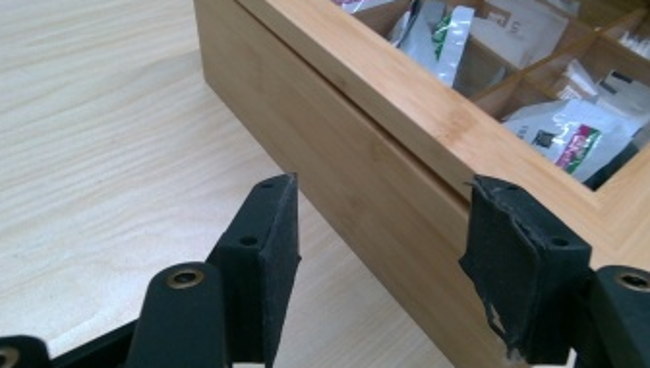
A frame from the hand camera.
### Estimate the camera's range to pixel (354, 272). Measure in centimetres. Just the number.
19.5

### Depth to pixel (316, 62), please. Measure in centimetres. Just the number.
16.0

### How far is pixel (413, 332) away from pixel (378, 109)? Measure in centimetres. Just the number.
9.9

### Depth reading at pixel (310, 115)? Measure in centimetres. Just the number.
17.9

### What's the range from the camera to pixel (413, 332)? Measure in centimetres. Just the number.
17.9

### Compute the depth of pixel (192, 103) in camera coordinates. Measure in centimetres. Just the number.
25.5

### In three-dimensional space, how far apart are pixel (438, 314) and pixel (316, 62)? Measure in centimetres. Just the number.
11.0

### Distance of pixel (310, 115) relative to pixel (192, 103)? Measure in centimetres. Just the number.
10.6

